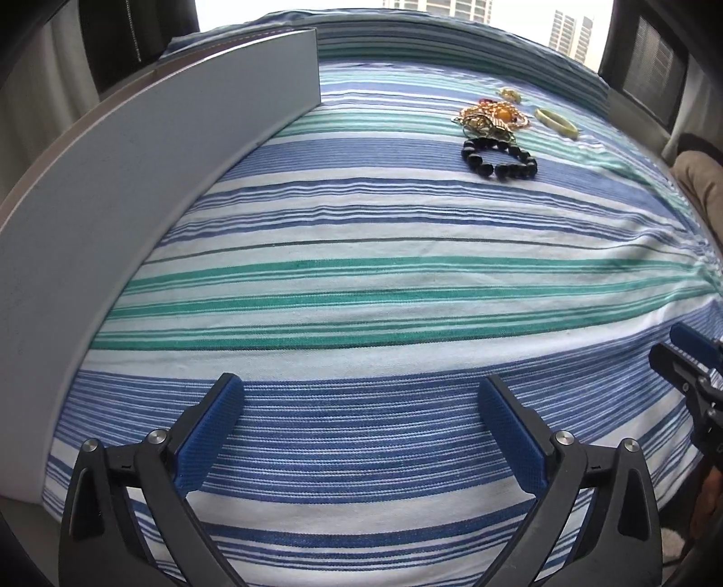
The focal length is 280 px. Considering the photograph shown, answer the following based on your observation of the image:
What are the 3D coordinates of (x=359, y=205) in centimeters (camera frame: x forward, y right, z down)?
(16.6, 0.0, -5.8)

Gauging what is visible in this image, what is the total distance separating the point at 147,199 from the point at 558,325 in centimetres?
25.4

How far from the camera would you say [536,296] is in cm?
13.2

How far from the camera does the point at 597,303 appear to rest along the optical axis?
0.425 ft

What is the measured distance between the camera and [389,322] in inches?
4.95

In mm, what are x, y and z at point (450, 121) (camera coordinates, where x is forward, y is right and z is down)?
(244, 98, -190)

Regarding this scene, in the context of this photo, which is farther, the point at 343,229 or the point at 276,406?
the point at 343,229

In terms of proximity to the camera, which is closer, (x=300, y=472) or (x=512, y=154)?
(x=300, y=472)

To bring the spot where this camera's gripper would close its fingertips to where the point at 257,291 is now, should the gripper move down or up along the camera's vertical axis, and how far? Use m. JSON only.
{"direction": "up", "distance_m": 0.038}

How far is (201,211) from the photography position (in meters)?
0.167

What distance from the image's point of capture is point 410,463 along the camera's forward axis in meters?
0.094

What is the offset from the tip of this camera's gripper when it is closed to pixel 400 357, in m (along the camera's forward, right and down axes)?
(-0.013, 0.018, -0.010)

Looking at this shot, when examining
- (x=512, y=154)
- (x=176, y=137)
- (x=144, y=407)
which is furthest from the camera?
(x=512, y=154)

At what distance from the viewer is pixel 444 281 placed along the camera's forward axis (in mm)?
137

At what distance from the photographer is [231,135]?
0.576ft

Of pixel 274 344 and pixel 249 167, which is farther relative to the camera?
pixel 249 167

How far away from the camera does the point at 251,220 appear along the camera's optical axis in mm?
162

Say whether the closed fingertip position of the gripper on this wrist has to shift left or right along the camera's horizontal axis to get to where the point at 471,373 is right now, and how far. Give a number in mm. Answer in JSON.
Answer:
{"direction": "right", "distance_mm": 49}

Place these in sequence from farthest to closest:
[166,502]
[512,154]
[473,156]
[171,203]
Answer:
[512,154]
[473,156]
[171,203]
[166,502]

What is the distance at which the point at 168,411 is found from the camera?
0.101 meters

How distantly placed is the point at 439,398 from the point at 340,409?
0.041 metres

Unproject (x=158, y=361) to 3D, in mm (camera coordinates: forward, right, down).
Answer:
(113, -102, 32)

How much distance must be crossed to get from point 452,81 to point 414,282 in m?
0.434

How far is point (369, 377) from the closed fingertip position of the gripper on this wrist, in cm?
1.9

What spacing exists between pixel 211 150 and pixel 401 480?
232mm

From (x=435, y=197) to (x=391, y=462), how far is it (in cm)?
15.5
